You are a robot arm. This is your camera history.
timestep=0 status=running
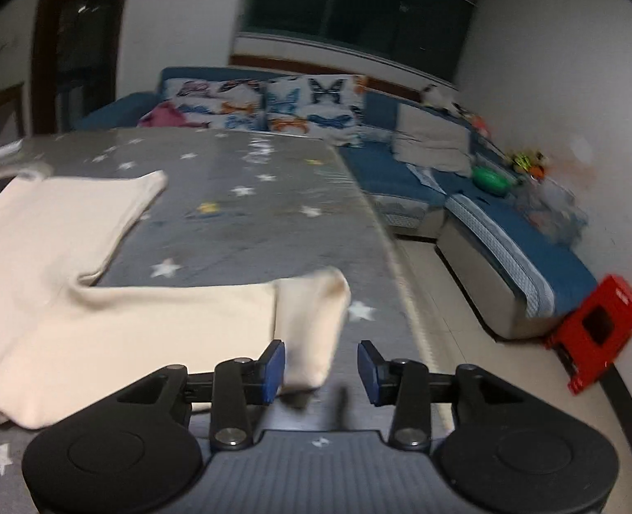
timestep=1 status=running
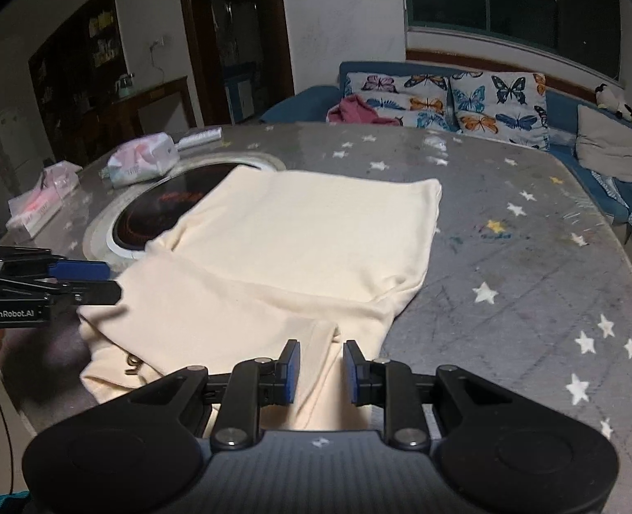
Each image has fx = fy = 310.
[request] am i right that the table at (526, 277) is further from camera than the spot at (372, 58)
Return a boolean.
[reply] false
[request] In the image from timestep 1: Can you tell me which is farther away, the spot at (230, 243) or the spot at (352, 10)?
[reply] spot at (352, 10)
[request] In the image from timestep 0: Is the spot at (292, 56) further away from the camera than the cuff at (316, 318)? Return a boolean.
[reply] true
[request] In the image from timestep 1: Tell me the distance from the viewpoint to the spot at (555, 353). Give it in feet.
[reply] 0.5
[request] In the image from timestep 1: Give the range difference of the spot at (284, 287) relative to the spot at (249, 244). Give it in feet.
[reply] -0.2
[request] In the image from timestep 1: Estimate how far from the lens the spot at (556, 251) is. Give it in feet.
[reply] 0.8
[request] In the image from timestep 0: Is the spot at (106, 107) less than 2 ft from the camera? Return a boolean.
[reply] false
